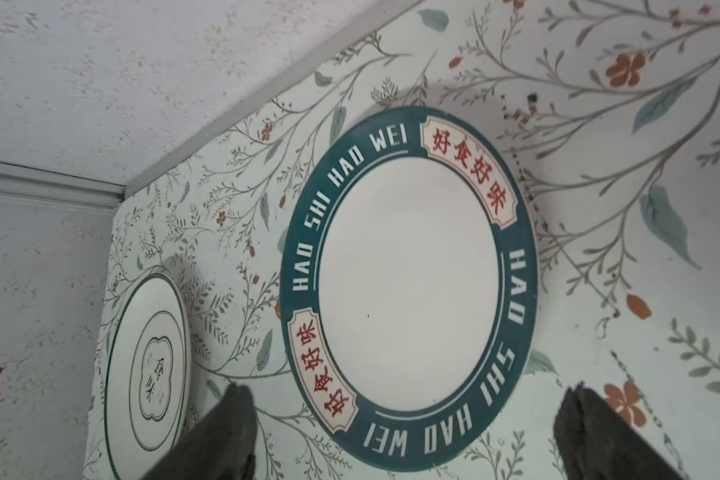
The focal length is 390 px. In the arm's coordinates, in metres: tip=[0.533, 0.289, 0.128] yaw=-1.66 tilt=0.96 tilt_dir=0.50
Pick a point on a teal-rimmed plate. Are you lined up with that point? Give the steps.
Teal-rimmed plate: pixel (409, 287)
Spot straight below the gripper: (559, 371)
Offset right in the image ≈ -0.083 m
Offset up in the image ≈ 0.037 m
Image right, in the arm's axes = (cos(yaw), sin(yaw)) = (cos(-1.66), sin(-1.66)) = (-0.089, -0.996)
Image up, in the arm's axes = (-sin(yaw), cos(yaw)) = (0.996, -0.089)
Move = offset right × image right + offset up × image up = -0.083 × (-0.089, -0.996) + 0.037 × (0.996, -0.089) = (0.044, 0.079) m
Goal = tip + move = (0.533, 0.289) + (0.044, 0.079) = (0.577, 0.368) m
Distance to move = √(0.044² + 0.079²) = 0.090 m
Lined up (within 0.02 m)? 0.090 ≥ 0.02, so no
